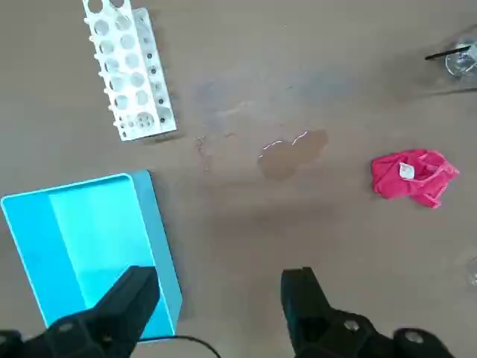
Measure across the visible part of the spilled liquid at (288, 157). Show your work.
True size: about 13.1 cm
Edges: (260, 167), (325, 145)
Size in pixels = sqrt((325 - 260)^2 + (167 - 145)^2) = 69 px
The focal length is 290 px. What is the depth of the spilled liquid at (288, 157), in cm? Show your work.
Distance from the camera = focal length * true size / size in pixels = 290 * 13.1 / 69 = 55.1 cm
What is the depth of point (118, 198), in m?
0.590
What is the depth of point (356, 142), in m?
0.548
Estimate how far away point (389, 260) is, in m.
0.594
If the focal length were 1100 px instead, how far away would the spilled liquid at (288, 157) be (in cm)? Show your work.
Distance from the camera = focal length * true size / size in pixels = 1100 * 13.1 / 69 = 208.8 cm
